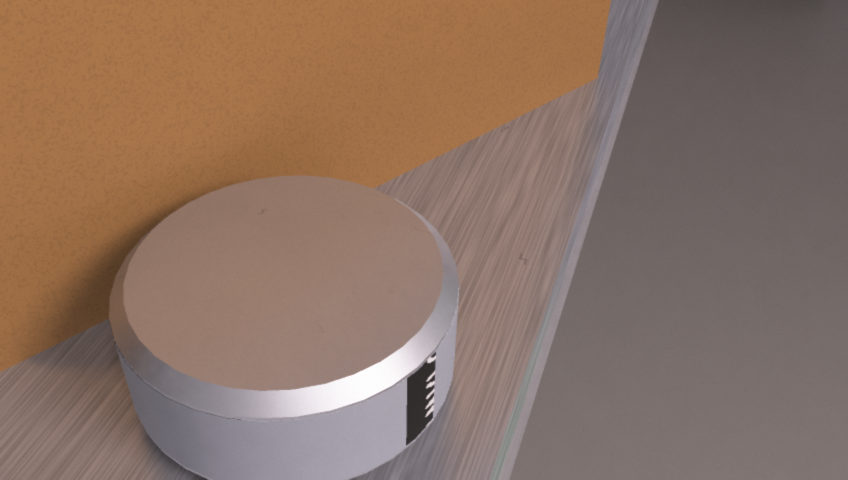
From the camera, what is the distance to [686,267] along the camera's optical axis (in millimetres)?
1389

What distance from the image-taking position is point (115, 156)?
0.221 m

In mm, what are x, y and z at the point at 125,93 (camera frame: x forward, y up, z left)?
(213, 36, 73)

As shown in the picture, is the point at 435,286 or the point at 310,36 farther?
the point at 310,36

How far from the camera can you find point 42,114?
20.2cm

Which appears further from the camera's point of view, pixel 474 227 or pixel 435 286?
pixel 474 227

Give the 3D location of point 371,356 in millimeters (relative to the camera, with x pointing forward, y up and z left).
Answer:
(191, -26, 12)

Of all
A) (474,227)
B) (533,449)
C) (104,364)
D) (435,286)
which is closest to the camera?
(435,286)

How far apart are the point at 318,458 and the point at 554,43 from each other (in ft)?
0.632

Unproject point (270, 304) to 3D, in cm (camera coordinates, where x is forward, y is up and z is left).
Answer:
(20.3, -1.5, 3.6)

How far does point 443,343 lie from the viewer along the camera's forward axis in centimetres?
20.3

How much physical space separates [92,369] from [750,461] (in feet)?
3.416

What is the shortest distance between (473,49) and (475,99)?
0.021 m

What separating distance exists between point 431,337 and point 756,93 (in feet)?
5.854

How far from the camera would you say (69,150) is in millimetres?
211

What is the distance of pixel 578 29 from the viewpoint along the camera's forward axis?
33.0cm

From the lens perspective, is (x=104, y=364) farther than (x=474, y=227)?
No

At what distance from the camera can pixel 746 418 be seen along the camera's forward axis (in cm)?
116.0

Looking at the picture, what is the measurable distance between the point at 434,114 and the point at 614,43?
122mm

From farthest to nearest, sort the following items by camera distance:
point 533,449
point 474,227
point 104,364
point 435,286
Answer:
point 533,449, point 474,227, point 104,364, point 435,286

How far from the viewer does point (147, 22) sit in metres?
0.208

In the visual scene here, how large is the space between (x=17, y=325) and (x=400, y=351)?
0.349ft

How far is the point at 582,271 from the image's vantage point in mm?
1376
